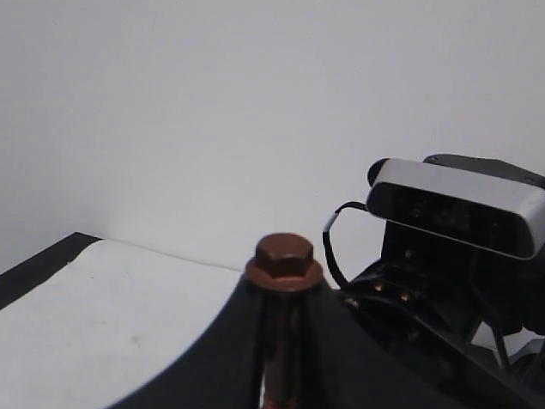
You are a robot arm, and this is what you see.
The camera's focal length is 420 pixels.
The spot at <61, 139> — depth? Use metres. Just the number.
0.685
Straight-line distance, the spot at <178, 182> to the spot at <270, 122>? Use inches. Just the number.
7.3
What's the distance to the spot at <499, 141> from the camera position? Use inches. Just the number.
20.9
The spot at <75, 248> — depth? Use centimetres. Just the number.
73.2
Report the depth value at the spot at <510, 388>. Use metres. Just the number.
0.166
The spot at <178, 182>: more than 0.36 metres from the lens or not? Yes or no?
Yes.
